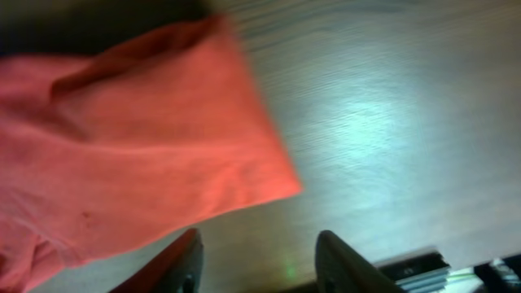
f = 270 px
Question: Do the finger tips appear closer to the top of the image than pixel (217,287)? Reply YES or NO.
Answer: YES

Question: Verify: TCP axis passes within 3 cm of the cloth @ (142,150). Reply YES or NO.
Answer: NO

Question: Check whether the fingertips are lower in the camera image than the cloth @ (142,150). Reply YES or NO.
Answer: YES

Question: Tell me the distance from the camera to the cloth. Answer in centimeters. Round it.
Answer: 16 cm

